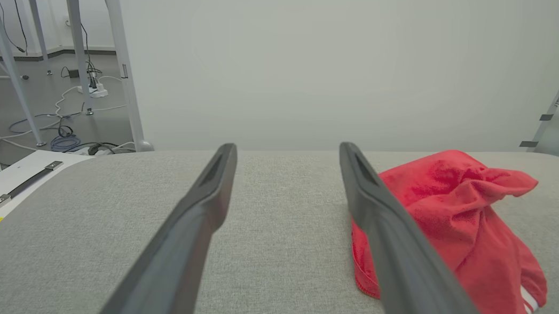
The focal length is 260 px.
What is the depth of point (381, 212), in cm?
7.3
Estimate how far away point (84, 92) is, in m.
1.408
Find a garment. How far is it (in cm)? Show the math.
Pixel: (445, 186)
Opposite edges: (439, 153), (545, 296)
Apparent size = √((545 - 439)² + (296 - 153)²) = 178 px
Physical size ≈ 16.5 cm
Distance = focal length · physical size / apparent size = 260 · 16.5 / 178 = 24.1 cm
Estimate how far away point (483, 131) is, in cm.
74.9
